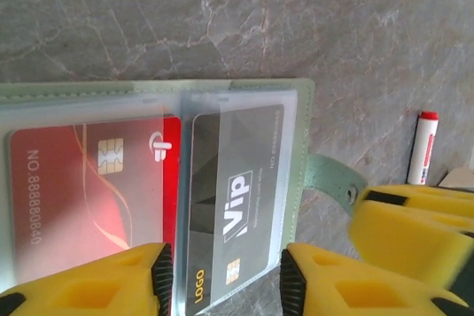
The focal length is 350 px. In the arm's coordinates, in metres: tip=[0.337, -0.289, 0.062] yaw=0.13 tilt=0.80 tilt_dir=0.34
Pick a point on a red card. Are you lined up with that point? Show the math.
Red card: pixel (85, 192)
Where the gripper would land if lowered straight down: (144, 206)
Offset right in the picture ≈ -0.019 m
Offset up in the picture ≈ 0.013 m
Picture right, in the arm's axes = (cos(yaw), sin(yaw)) = (cos(0.13), sin(0.13)) = (0.992, 0.130)
Picture up, in the arm's axes = (-sin(yaw), cos(yaw)) = (-0.130, 0.992)
Move = offset right × picture right + offset up × picture up = -0.019 × (0.992, 0.130) + 0.013 × (-0.130, 0.992) = (-0.021, 0.010) m
Target = tip + move = (0.337, -0.289) + (-0.021, 0.010) = (0.316, -0.279) m
Length of the move = √((-0.021)² + 0.010²) = 0.023 m
Lined up (within 0.02 m)? 0.023 ≥ 0.02, so no
